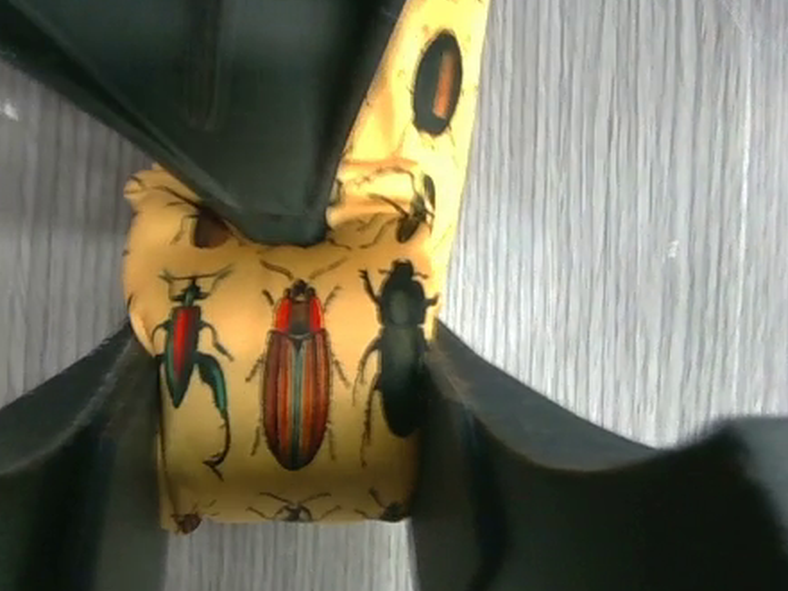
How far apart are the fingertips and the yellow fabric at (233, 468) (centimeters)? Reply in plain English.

The separation between the fingertips and the yellow fabric measures 4.6 centimeters.

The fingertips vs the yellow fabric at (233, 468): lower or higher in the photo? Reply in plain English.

The fingertips are higher in the photo.

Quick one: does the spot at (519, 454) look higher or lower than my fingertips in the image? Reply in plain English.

In the image, the spot at (519, 454) appears lower than the fingertips.

